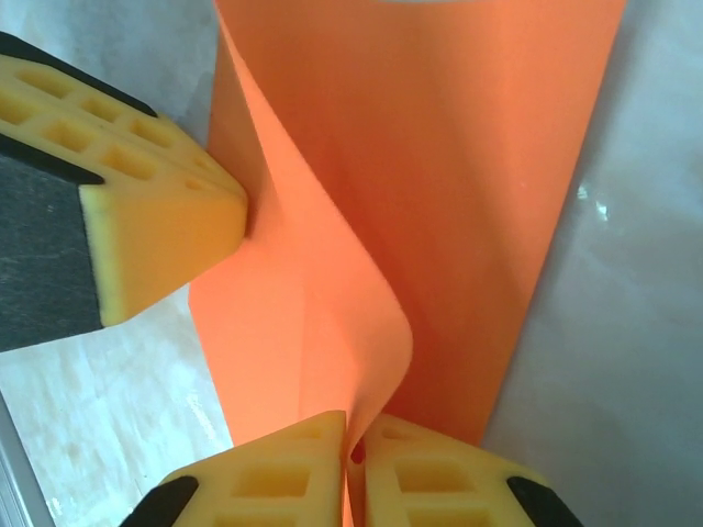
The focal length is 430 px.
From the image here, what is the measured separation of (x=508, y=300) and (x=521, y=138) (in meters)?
0.028

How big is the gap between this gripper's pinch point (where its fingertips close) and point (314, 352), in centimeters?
2.1

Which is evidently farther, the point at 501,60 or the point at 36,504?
the point at 36,504

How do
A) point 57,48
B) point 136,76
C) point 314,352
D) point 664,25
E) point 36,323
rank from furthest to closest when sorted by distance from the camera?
point 57,48, point 136,76, point 314,352, point 36,323, point 664,25

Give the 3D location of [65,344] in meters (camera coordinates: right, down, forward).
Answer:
(-0.134, 0.036, 0.200)

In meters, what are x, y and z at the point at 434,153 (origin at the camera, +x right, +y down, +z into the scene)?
(0.016, -0.022, 0.082)

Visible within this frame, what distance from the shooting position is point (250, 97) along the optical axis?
0.108m

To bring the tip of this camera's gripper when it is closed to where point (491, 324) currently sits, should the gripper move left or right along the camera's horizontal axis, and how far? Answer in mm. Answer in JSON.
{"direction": "right", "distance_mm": 25}

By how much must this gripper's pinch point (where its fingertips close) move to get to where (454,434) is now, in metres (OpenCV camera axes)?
(0.020, -0.002, -0.007)

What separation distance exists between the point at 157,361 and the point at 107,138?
0.289 ft

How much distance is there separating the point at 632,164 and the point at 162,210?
8.5cm

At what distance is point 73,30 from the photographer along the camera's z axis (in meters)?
0.162

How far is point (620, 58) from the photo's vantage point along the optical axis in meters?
0.064

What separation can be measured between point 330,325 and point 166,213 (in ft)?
0.142

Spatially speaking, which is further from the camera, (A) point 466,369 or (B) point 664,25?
(A) point 466,369

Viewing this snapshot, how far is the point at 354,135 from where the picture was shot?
9.3cm

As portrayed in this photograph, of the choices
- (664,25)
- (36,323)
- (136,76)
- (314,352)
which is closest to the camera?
(664,25)

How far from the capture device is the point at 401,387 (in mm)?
92

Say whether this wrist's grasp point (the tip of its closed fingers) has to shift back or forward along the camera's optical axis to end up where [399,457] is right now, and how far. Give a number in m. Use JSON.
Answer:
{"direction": "back", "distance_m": 0.024}

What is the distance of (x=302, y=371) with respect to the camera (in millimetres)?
109

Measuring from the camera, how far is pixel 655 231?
0.210 ft

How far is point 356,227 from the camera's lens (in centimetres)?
9.5

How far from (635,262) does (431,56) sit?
50mm

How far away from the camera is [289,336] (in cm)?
11.1

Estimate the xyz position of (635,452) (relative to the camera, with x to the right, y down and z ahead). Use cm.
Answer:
(4.6, 3.0, 6.9)

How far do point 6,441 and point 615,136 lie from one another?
1.185 ft
